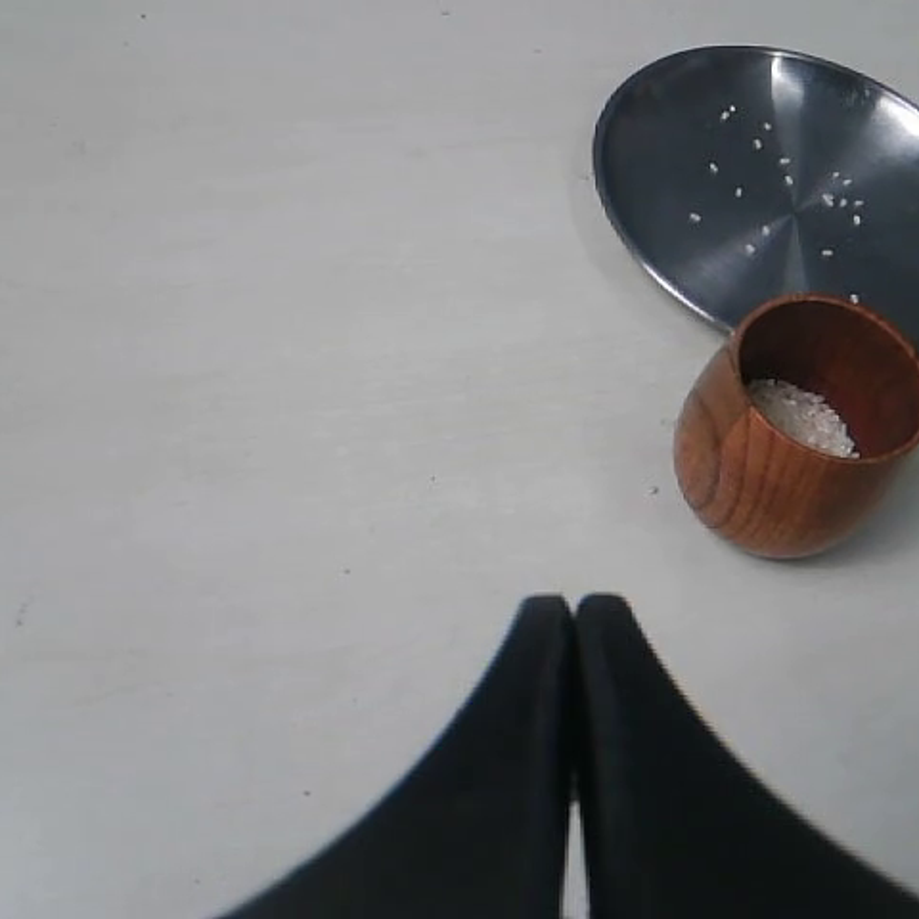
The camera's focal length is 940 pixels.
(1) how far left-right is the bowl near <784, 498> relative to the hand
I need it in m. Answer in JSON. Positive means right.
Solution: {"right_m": 0.069}
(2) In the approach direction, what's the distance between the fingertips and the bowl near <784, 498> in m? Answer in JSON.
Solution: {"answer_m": 0.170}
